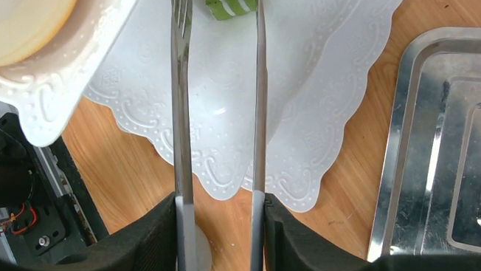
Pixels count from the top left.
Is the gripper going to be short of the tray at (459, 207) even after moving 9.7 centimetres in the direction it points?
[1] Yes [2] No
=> [2]
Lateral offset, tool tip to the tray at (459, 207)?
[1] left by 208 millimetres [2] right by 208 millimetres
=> [2]
